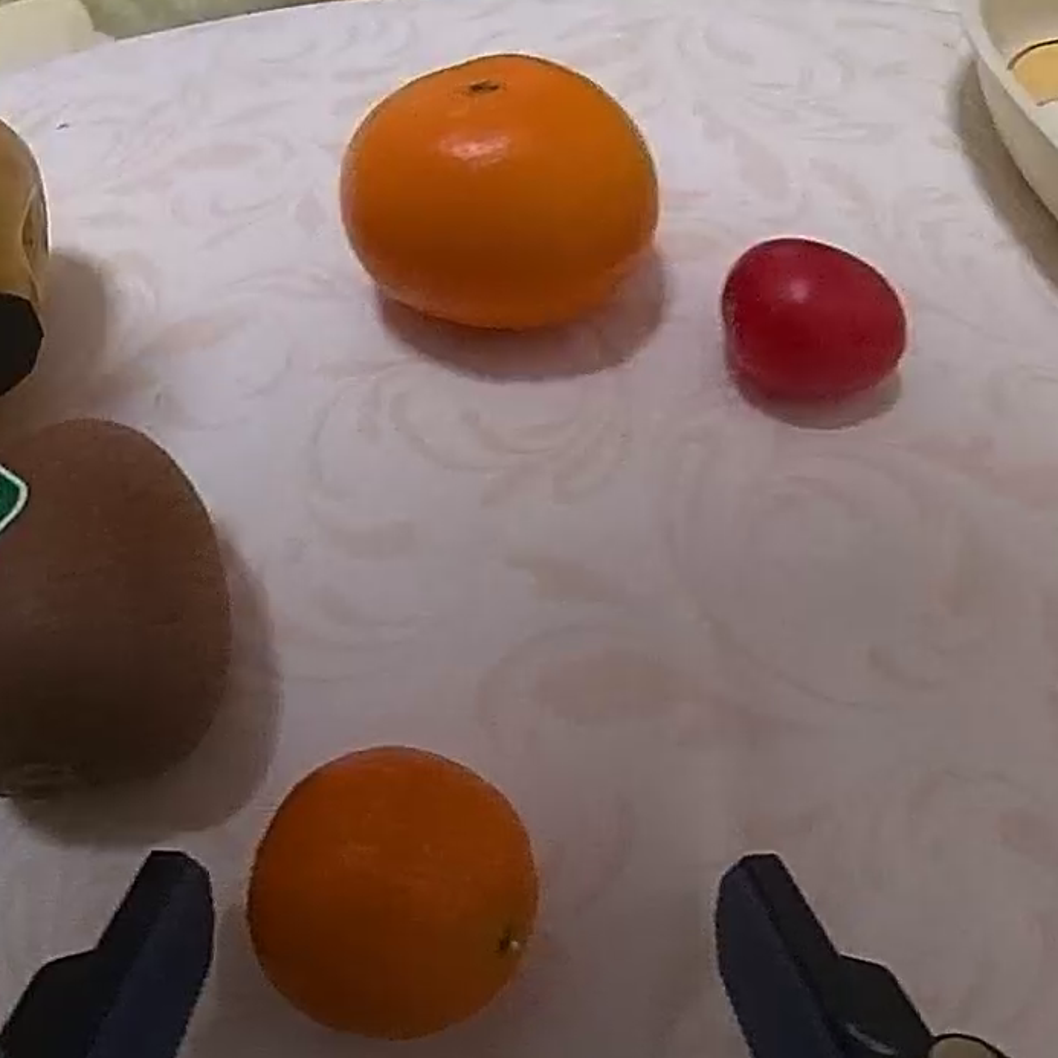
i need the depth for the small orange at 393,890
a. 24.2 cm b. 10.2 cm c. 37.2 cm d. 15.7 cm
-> b. 10.2 cm
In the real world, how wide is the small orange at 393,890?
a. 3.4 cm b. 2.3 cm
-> a. 3.4 cm
